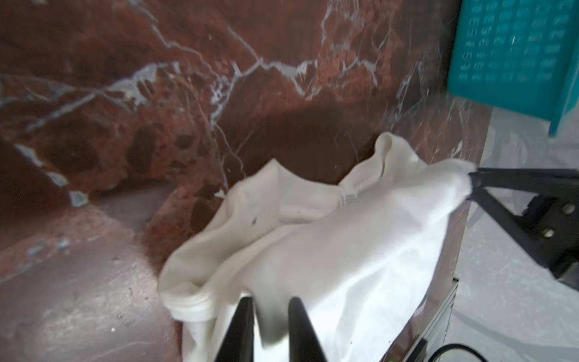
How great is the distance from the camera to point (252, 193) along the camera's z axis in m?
0.141

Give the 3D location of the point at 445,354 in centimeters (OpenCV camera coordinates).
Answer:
(44.0, 45.8, 76.6)

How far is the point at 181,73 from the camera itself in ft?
0.348

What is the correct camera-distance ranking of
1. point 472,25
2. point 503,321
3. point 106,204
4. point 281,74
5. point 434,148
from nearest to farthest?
1. point 106,204
2. point 281,74
3. point 472,25
4. point 434,148
5. point 503,321

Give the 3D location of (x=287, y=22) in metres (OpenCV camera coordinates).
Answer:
(-0.002, -0.083, 0.137)

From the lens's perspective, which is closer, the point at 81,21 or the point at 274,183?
the point at 81,21

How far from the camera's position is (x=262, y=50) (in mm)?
130

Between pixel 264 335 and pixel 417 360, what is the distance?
58.6cm

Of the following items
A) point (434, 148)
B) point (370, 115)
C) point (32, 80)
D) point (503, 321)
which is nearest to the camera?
point (32, 80)

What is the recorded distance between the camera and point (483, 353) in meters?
0.714

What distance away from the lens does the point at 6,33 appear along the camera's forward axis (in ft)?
0.226

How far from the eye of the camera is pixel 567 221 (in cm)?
20.5

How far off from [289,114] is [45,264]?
13.1cm

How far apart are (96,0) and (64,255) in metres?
0.089

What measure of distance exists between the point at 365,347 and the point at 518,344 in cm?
65.5

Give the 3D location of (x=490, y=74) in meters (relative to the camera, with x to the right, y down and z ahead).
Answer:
(0.206, -0.104, 0.268)

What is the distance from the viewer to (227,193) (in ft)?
0.455

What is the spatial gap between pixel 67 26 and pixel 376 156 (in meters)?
0.218

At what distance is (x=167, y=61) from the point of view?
0.101 m

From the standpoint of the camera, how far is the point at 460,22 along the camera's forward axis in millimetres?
282

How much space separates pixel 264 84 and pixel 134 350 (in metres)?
0.144

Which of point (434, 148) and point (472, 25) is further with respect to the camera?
point (434, 148)

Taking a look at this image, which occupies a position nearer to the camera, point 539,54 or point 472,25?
point 539,54
